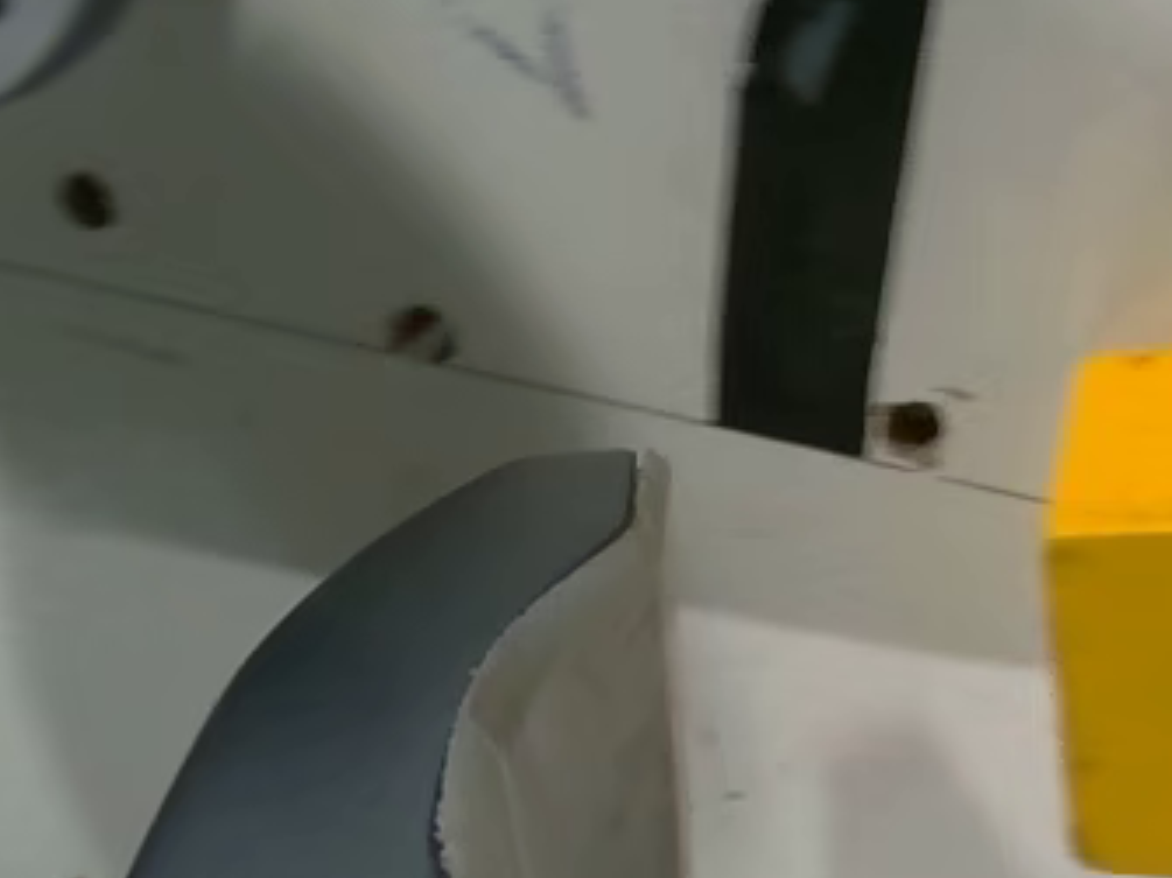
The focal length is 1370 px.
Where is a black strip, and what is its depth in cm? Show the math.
Pixel: (837, 145)
Edge pixels: (744, 85), (911, 106)
Apparent size = √((911 − 744)² + (106 − 85)²) = 168 px
Real size ≈ 1.8 cm
Depth = focal length × real size ÷ apparent size = 1370 × 1.8 ÷ 168 = 14.7 cm
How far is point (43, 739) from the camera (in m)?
0.258
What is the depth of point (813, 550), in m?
0.178
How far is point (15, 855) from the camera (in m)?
0.283
